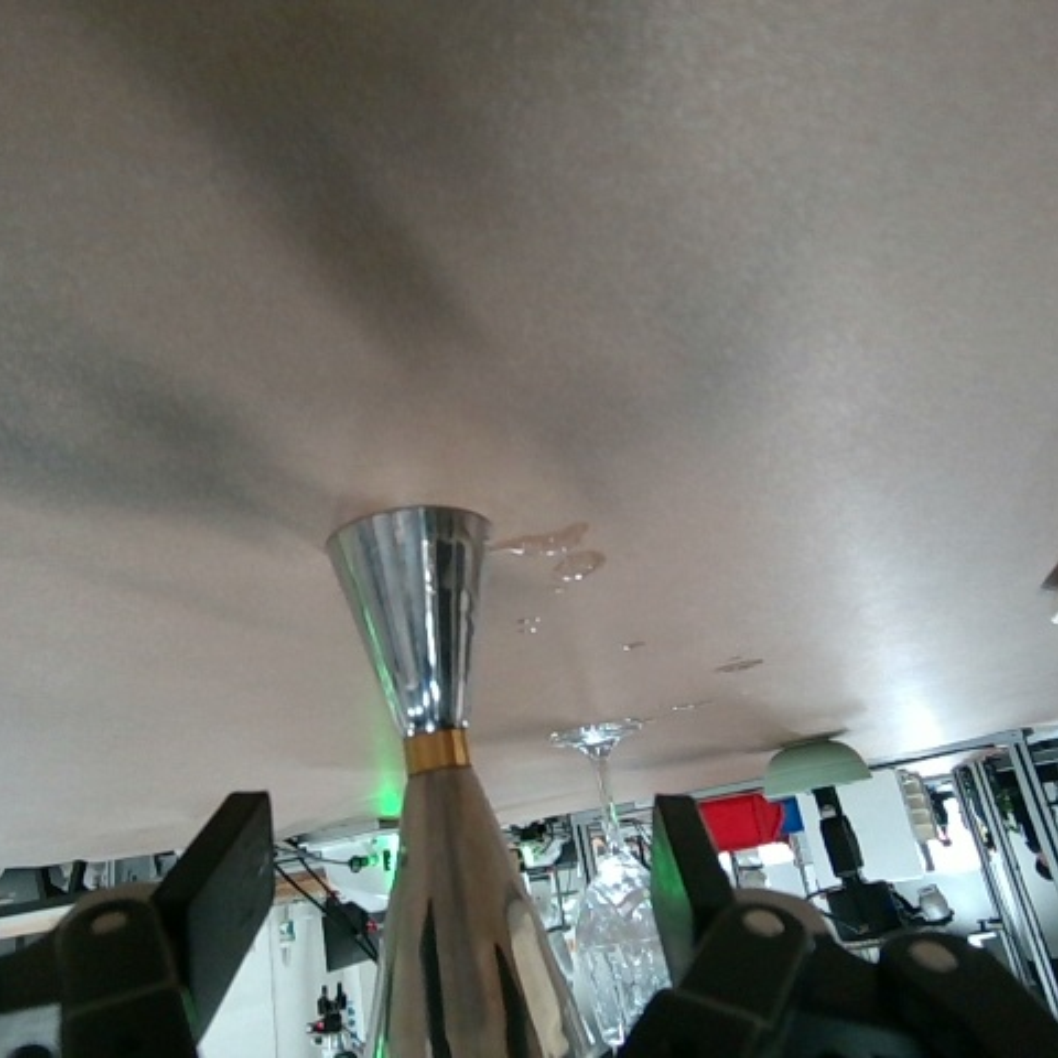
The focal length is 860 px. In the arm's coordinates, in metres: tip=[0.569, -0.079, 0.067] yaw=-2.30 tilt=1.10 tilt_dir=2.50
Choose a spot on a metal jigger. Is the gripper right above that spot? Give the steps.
Metal jigger: pixel (474, 986)
Where the gripper would land: (460, 861)
Error right in the picture: about 0.000 m
Error up in the picture: about 0.001 m
Picture right, in the arm's axes = (cos(yaw), sin(yaw)) = (cos(-2.30), sin(-2.30)) = (-0.666, -0.746)
Picture up, in the arm's axes = (-sin(yaw), cos(yaw)) = (0.746, -0.666)
Move = error right * picture right + error up * picture up = 0.000 * (-0.666, -0.746) + 0.001 * (0.746, -0.666) = (0.001, -0.001) m
Goal = tip + move = (0.569, -0.079) + (0.001, -0.001) = (0.570, -0.080) m
Distance to move = sqrt(0.001^2 + (-0.001)^2) = 0.001 m
Lined up (within 0.02 m)? 0.001 < 0.02, so yes
